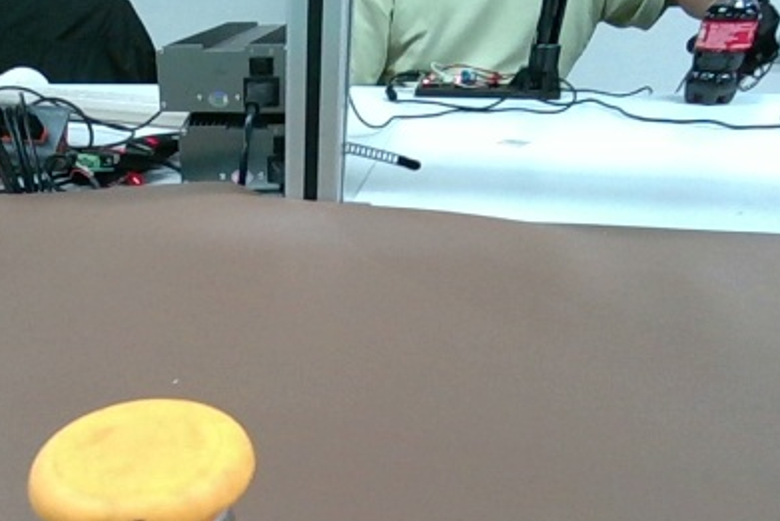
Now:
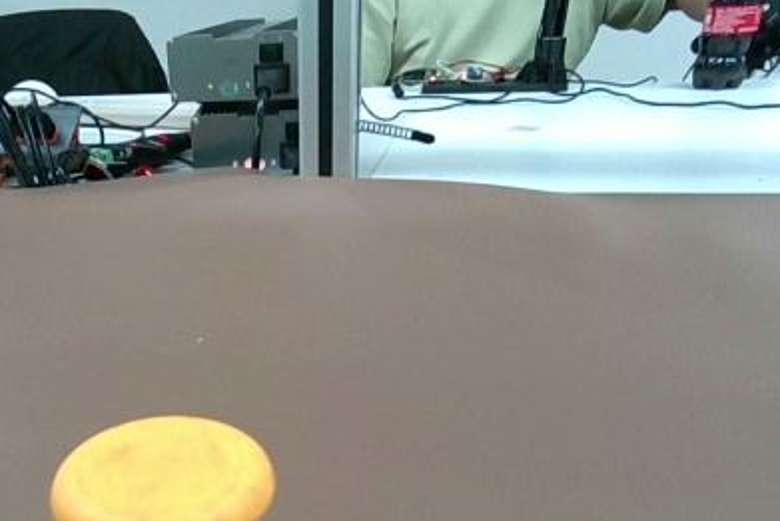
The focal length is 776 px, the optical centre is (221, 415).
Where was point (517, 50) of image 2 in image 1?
[513, 49]
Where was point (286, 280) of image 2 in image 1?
[267, 314]
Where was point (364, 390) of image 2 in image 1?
[336, 444]
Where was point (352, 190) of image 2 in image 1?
[335, 215]
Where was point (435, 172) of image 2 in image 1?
[419, 195]
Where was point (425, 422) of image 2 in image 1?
[394, 483]
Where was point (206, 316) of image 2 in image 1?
[186, 353]
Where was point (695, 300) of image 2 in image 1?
[665, 352]
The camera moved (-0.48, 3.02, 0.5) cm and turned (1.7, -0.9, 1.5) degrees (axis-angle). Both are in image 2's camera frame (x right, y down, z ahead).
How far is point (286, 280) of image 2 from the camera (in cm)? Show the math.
Same point in image 1: (267, 314)
Lens distortion: small
With the camera's turn undone = (267, 314) rotated by (-1.7, 0.9, -1.5) degrees = (277, 336)
Shift in y = 336 - 280 = 56 px
Pixels from centre = 336 - 415 = -79 px
Depth = (focal length * move down - pixels from centre * move ahead) / shift = (776 * 3.02 - (-79) * 0.5) / 56 = (2343.52 - (-39.5)) / 56 = 2383.02 / 56 = 42.6 cm
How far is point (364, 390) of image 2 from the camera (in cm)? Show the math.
Same point in image 1: (336, 444)
Lens distortion: small
With the camera's turn undone = (336, 444) rotated by (-1.7, 0.9, -1.5) degrees = (350, 464)
Shift in y = 464 - 390 = 74 px
Pixels from centre = 464 - 415 = 49 px
Depth = (focal length * move down - pixels from centre * move ahead) / shift = (776 * 3.02 - 49 * 0.5) / 74 = (2343.52 - 24.5) / 74 = 2319.02 / 74 = 31.3 cm
